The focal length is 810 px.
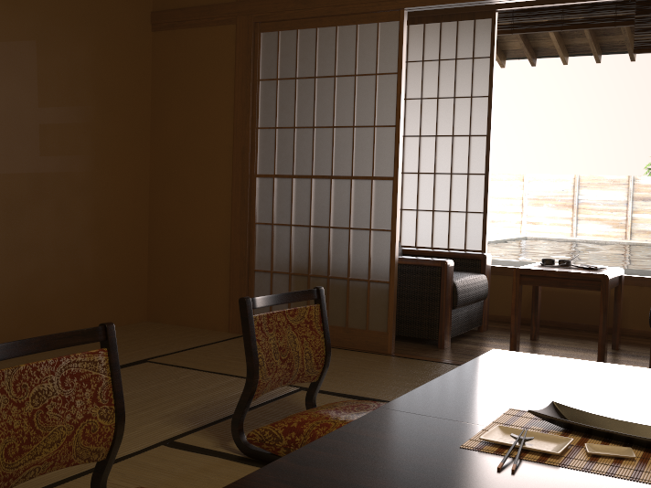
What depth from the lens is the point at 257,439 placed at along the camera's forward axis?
2.67 meters

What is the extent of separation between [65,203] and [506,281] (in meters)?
3.16

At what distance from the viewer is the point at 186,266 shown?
5291 mm

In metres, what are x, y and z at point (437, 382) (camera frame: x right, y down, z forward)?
(0.33, 0.41, 2.42)

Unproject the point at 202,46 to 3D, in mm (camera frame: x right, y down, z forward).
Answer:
(-785, -1263, 5153)

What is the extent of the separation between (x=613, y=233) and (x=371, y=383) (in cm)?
849

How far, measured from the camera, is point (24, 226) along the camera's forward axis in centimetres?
452

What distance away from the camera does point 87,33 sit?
191 inches

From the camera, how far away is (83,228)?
4912 mm

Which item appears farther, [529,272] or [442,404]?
[529,272]

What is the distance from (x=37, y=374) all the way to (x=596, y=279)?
11.3 feet

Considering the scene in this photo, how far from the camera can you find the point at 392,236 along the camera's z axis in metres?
4.59

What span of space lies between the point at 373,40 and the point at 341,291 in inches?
104

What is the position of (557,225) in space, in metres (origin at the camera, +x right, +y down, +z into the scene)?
(3.35, -0.27, 11.81)

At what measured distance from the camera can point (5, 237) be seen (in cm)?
440

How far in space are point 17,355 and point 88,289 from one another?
315 cm

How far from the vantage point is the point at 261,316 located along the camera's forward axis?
9.27 feet

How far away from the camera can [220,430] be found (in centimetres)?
305

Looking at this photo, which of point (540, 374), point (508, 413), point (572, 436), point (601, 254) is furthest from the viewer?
point (601, 254)

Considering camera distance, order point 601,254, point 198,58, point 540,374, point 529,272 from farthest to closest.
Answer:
point 601,254 > point 198,58 > point 529,272 > point 540,374

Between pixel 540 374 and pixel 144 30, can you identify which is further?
pixel 144 30

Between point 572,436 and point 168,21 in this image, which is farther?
point 168,21

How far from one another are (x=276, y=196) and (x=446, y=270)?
168 inches
